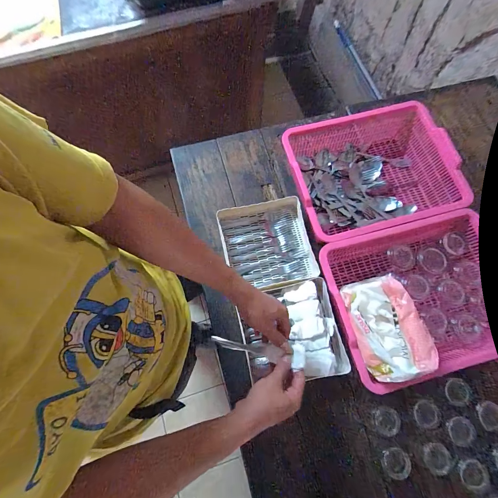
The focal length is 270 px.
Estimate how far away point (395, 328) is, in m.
0.482
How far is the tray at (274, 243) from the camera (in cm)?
67.7
